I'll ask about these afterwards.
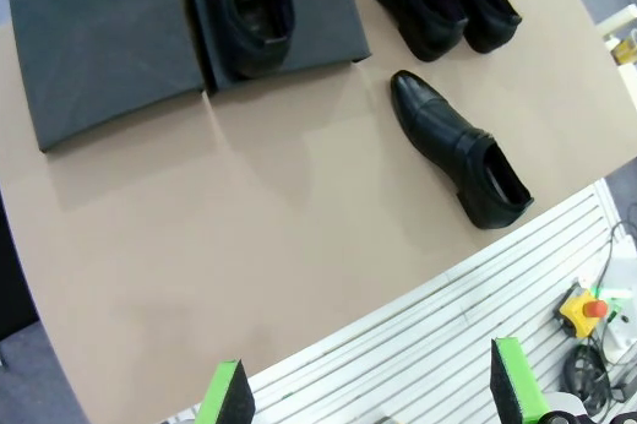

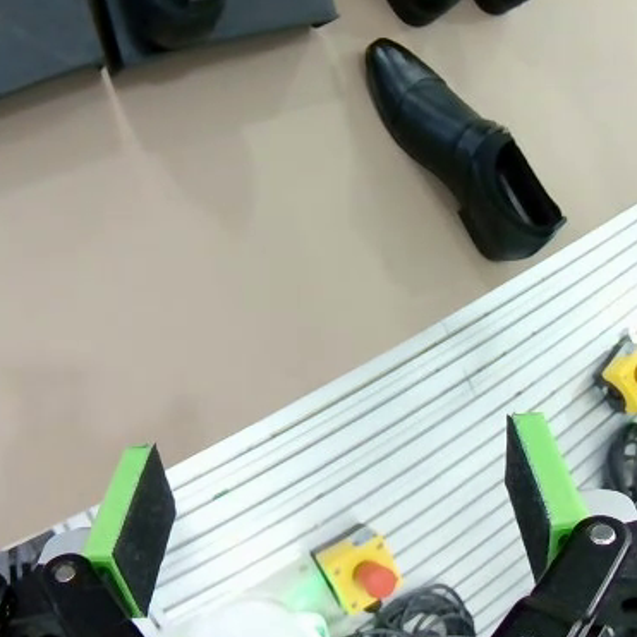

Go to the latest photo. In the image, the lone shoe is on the right.
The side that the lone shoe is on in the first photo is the right.
